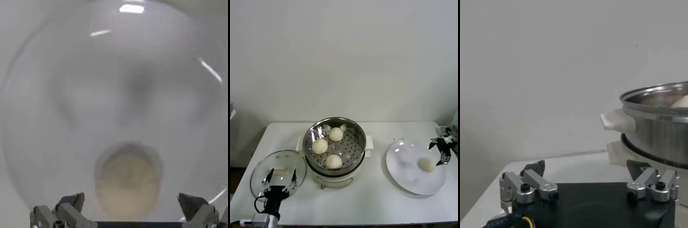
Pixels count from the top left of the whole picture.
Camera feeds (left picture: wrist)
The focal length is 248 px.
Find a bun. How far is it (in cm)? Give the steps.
Location: (129, 179)
Edge pixels: (95, 182), (160, 182)
Span in the image = 160 - 95 = 65 px
Actual span ≈ 8.6 cm
Distance = focal length * actual span / span in the image = 248 * 8.6 / 65 = 32.8 cm
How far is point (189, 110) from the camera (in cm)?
32.7
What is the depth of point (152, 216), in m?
0.33
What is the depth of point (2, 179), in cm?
31.4
